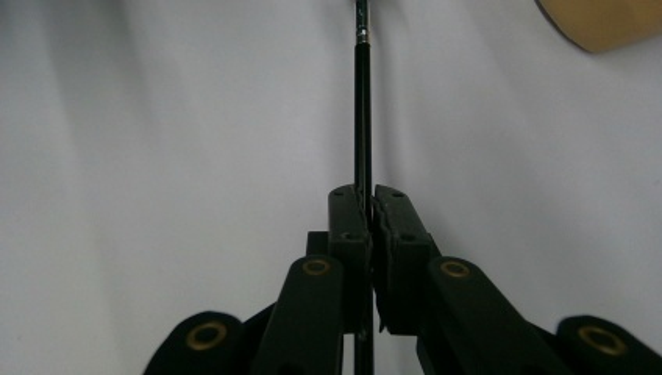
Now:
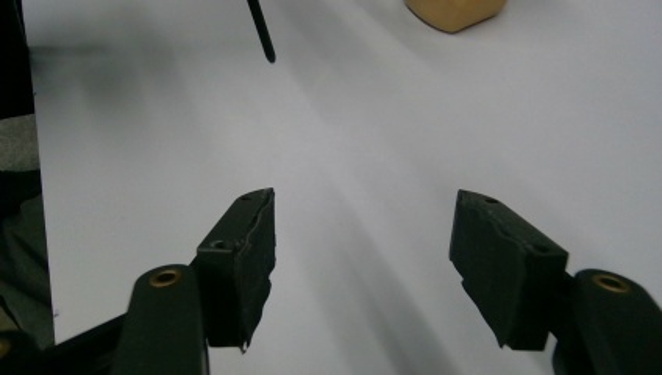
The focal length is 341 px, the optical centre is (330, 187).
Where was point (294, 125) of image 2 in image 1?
[287, 208]
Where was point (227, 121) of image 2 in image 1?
[179, 171]
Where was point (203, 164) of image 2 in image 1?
[139, 254]
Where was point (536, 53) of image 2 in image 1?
out of view
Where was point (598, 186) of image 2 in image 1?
out of view
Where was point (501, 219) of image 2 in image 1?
on the gripper
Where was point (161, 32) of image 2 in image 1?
out of view
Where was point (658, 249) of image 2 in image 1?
out of view
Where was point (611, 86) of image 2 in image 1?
out of view
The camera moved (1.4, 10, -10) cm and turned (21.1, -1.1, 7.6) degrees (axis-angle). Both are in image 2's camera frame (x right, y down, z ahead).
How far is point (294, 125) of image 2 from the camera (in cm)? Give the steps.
Same point in image 1: (287, 208)
Lens distortion: small
Without the rotation = (287, 208) rotated by (-21.1, 1.1, -7.6) degrees = (302, 349)
Shift in y = 349 − 125 = 224 px
Pixels from centre = 349 − 187 = 162 px
Depth = (focal length × move down − pixels from centre × move ahead) / shift = (341 × 10 − 162 × (-10)) / 224 = (3410 − (-1620)) / 224 = 5030 / 224 = 22.5 cm
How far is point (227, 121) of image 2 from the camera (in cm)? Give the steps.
Same point in image 1: (179, 171)
Lens distortion: small
Without the rotation = (179, 171) rotated by (-21.1, 1.1, -7.6) degrees = (185, 321)
Shift in y = 321 − 121 = 200 px
Pixels from centre = 321 − 187 = 134 px
Depth = (focal length × move down − pixels from centre × move ahead) / shift = (341 × 10 − 134 × (-10)) / 200 = (3410 − (-1340)) / 200 = 4750 / 200 = 23.8 cm
